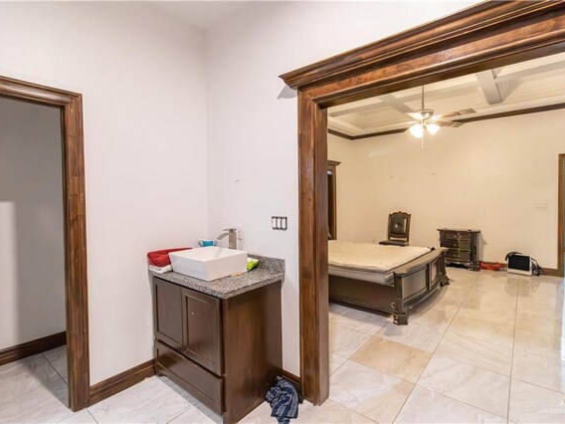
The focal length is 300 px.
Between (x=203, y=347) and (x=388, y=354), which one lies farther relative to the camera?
(x=388, y=354)

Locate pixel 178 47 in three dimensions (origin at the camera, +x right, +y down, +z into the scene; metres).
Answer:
(-0.92, -1.45, 2.62)

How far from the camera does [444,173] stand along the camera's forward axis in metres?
6.63

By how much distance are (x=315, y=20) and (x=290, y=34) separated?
22 centimetres

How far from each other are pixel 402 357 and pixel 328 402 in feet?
3.31

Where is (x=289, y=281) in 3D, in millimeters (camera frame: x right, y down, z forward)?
(55, 522, 2267)

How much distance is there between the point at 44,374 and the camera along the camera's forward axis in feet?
8.23

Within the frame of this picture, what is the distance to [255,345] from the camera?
210 centimetres

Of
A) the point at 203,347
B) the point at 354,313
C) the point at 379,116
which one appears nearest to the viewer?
the point at 203,347

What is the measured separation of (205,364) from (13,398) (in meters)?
1.52

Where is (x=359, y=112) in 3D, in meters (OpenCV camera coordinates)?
(1.59, -2.04, 6.23)

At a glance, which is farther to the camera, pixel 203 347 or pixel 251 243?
pixel 251 243

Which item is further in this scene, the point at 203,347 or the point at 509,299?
the point at 509,299

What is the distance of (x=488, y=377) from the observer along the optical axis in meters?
2.49

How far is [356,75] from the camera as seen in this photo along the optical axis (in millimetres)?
1872

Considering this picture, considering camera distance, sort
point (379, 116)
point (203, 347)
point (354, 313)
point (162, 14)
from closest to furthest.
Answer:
point (203, 347)
point (162, 14)
point (354, 313)
point (379, 116)

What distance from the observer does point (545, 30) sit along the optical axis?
1.33 m

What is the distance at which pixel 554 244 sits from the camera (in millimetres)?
5544

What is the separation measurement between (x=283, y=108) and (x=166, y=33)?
50.6 inches

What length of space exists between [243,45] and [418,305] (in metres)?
3.80

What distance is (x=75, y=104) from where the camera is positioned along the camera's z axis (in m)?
2.03

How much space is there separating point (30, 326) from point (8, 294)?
382 millimetres

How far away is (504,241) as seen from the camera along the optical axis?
605 cm
